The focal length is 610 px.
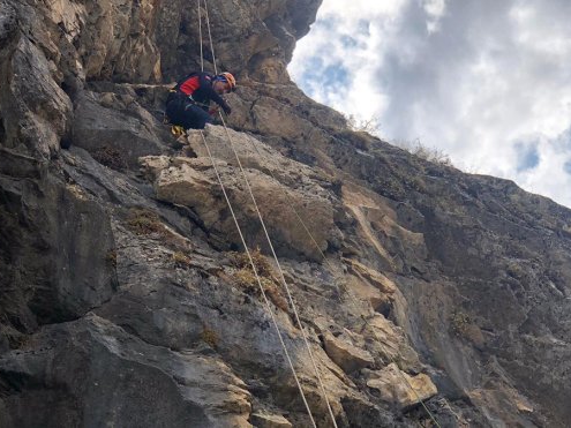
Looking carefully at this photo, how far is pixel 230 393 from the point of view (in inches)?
311

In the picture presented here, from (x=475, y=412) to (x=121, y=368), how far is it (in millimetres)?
8840

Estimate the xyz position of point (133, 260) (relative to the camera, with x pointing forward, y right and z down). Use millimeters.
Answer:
(9402, -2366, 717)

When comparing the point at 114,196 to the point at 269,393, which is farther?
the point at 114,196

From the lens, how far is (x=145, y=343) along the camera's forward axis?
8.12m

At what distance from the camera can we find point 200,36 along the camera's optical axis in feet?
67.0

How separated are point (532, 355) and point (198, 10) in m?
14.8

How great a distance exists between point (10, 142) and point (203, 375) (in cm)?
441

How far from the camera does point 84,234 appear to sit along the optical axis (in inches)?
348

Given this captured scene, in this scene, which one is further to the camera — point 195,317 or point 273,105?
point 273,105

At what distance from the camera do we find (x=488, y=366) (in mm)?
15449

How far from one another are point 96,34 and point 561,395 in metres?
14.2

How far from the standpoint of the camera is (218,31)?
22.0m

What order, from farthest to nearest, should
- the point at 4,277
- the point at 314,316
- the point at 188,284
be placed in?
1. the point at 314,316
2. the point at 188,284
3. the point at 4,277

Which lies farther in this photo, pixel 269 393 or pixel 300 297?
pixel 300 297

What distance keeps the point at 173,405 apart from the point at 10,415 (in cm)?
183

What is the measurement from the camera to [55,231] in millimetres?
8310

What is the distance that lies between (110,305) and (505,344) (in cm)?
1137

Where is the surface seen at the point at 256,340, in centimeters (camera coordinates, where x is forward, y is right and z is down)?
(930, -44, 193)

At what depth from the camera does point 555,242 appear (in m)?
20.9

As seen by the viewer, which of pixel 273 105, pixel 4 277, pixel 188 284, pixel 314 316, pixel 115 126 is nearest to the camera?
pixel 4 277

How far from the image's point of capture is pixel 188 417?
7315mm

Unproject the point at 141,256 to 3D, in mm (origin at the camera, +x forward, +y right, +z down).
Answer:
(9540, -2272, 673)
